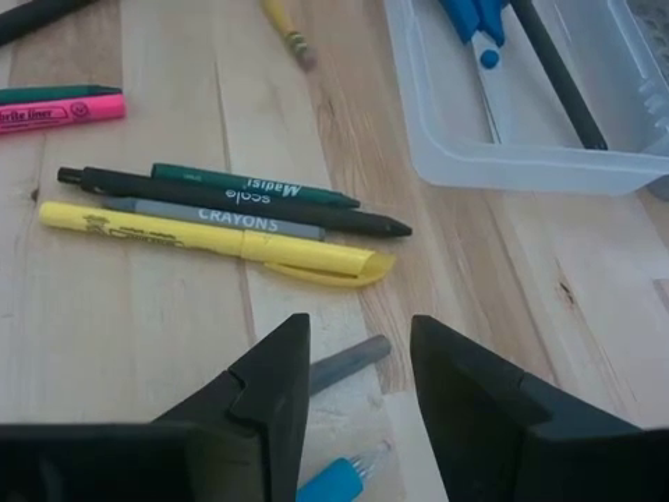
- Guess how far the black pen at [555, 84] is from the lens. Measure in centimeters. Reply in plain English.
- Seen from the camera, the black pen at [555, 84] lies at a depth of 25.5cm.
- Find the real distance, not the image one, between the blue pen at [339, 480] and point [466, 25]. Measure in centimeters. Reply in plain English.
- The actual distance between the blue pen at [339, 480] and point [466, 25] is close to 24.2cm.
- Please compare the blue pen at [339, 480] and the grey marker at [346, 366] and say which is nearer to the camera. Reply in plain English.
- Comparing how far the blue pen at [339, 480] and the grey marker at [346, 366] are from the camera, the nearer is the blue pen.
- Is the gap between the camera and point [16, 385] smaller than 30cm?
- Yes
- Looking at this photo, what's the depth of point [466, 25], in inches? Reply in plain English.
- The camera is separated from point [466, 25] by 10.2in.
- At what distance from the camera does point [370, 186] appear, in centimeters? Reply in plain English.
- Seen from the camera, point [370, 186] lies at a depth of 21.3cm.
